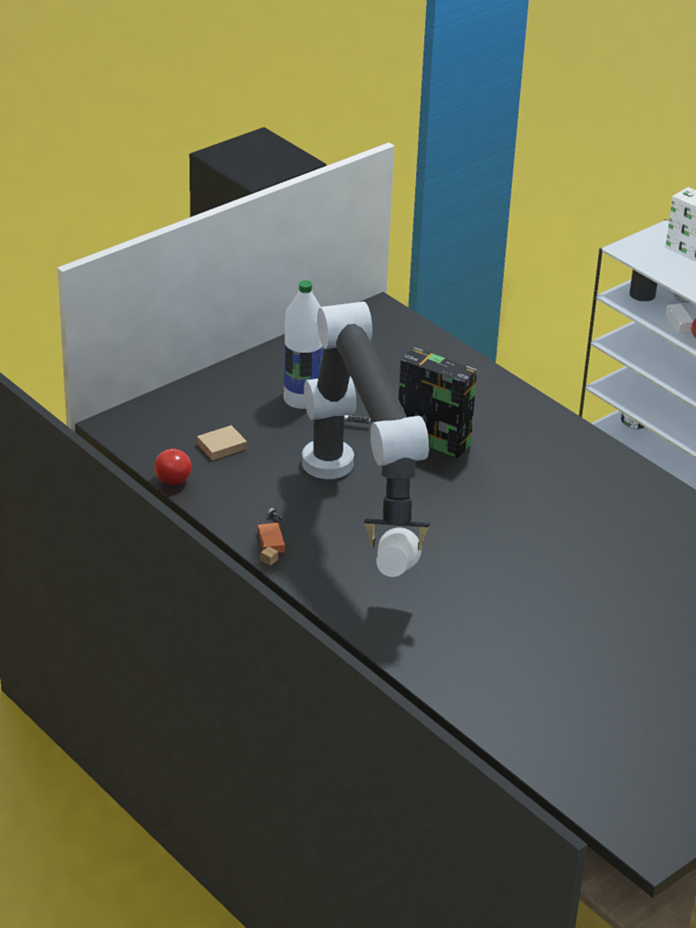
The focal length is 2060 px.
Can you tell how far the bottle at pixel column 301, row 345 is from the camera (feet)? 15.3
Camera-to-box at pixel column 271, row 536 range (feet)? 14.3
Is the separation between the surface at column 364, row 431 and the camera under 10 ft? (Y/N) N.
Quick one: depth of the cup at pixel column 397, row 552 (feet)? 13.4
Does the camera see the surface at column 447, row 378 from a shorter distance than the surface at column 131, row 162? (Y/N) Y.
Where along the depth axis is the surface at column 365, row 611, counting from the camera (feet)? 13.8
